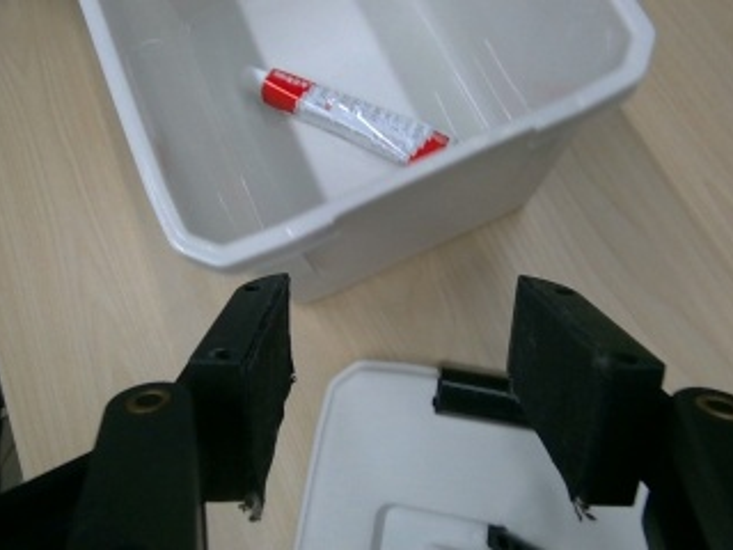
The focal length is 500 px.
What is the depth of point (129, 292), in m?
0.300
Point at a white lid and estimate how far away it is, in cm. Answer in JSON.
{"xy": [406, 459], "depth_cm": 23.8}
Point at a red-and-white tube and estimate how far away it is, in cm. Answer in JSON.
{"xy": [347, 113], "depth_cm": 29.5}
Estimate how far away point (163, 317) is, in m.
0.294
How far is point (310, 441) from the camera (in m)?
0.269
